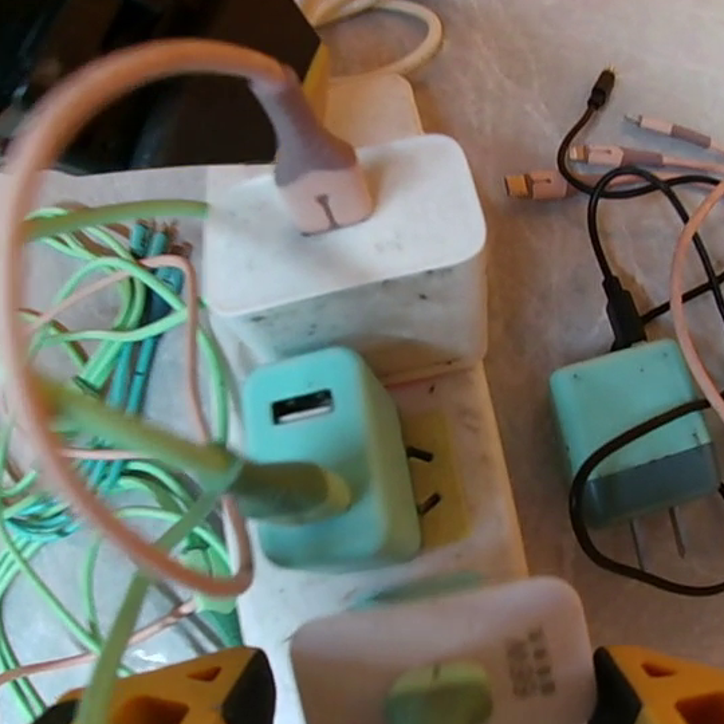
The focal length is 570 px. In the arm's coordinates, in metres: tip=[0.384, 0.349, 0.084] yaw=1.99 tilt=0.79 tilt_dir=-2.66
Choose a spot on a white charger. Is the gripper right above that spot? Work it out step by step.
White charger: pixel (444, 640)
Spot straight below the gripper: (440, 656)
Offset right in the image ≈ 0.002 m
Offset up in the image ≈ 0.004 m
Image right, in the arm's axes = (cos(yaw), sin(yaw)) = (cos(1.99), sin(1.99)) = (-0.407, 0.913)
Image up, in the arm's axes = (-sin(yaw), cos(yaw)) = (-0.913, -0.407)
Move = offset right · image right + offset up · image up = 0.002 · (-0.407, 0.913) + 0.004 · (-0.913, -0.407) = (-0.004, 0.000) m
Target = tip + move = (0.384, 0.349) + (-0.004, 0.000) = (0.380, 0.349) m
Length of the move = √((-0.004)² + 0.000²) = 0.004 m
Lined up (within 0.02 m)? 0.004 < 0.02, so yes
